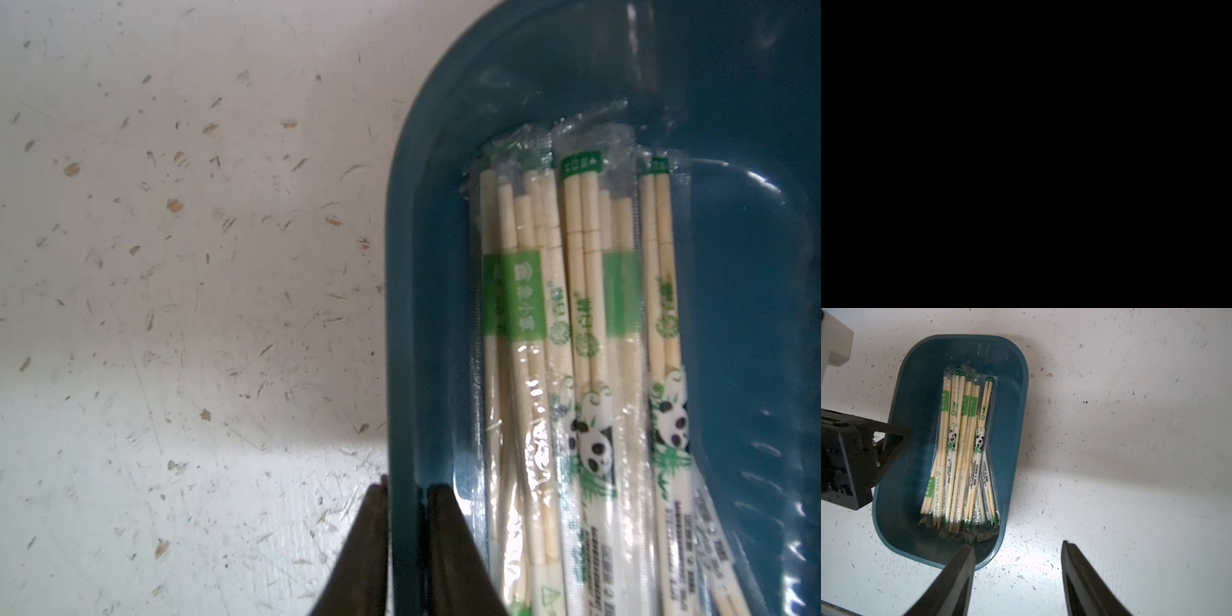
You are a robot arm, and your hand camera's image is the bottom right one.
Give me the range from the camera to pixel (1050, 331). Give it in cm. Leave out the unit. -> 25.2
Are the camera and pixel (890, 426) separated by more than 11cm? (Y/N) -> Y.
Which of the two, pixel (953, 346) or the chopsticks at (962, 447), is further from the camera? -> chopsticks at (962, 447)
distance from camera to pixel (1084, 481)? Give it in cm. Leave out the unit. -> 22.9
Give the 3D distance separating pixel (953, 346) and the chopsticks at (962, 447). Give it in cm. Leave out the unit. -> 11.9
